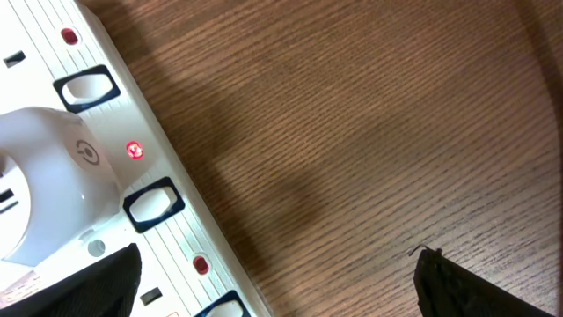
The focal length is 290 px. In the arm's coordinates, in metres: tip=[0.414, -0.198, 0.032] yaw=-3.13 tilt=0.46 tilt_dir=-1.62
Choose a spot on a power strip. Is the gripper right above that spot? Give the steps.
Power strip: pixel (55, 40)
Where the gripper would land: (276, 233)
Gap right in the picture ≈ -0.091 m
Gap up in the picture ≈ 0.082 m
Picture right, in the arm's axes = (cos(yaw), sin(yaw)) = (cos(-3.13), sin(-3.13)) = (-1.000, -0.012)
Picture up, in the arm's axes = (-sin(yaw), cos(yaw)) = (0.012, -1.000)
Move = gap right × picture right + gap up × picture up = -0.091 × (-1.000, -0.012) + 0.082 × (0.012, -1.000) = (0.092, -0.081) m
Target = tip + move = (0.414, -0.198) + (0.092, -0.081) = (0.506, -0.279) m
Distance to move = √(0.092² + (-0.081)²) = 0.123 m
Lined up (within 0.02 m)? 0.123 ≥ 0.02, so no
